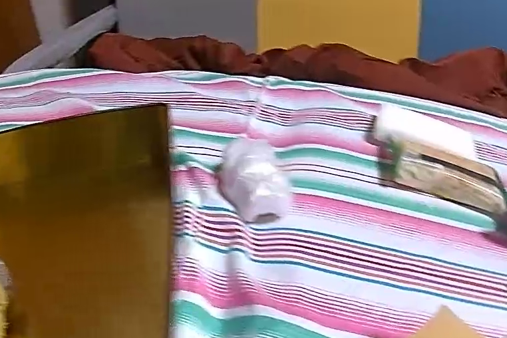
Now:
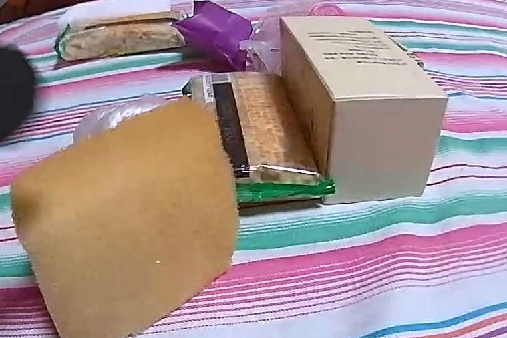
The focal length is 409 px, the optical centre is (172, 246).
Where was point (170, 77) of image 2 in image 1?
[497, 252]
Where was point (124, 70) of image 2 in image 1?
[452, 225]
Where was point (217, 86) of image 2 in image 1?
out of view
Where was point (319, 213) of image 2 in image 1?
out of view
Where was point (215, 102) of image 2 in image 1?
out of view
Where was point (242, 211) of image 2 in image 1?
out of view
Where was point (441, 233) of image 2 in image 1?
out of view
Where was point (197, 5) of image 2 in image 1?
out of view
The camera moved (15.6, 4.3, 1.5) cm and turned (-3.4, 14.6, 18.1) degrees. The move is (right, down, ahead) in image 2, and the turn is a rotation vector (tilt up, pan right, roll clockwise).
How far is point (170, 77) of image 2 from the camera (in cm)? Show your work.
In image 1: (497, 252)
Lens distortion: too large to triangulate
Depth by eye ≈ 25.9 cm
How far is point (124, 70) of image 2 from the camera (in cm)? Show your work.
In image 1: (452, 225)
Lens distortion: too large to triangulate
Depth by eye ≈ 27.5 cm
